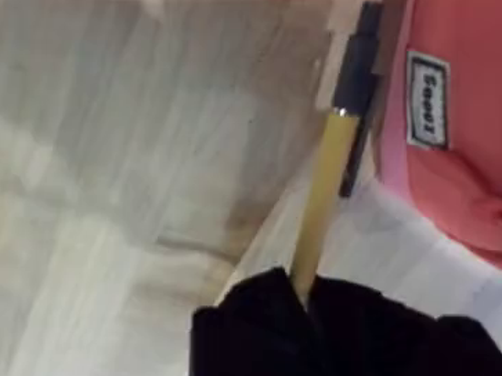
**Question:** How long is the small white label at column 426, row 69 physically in m? Leave out the unit.
**Answer:** 0.033

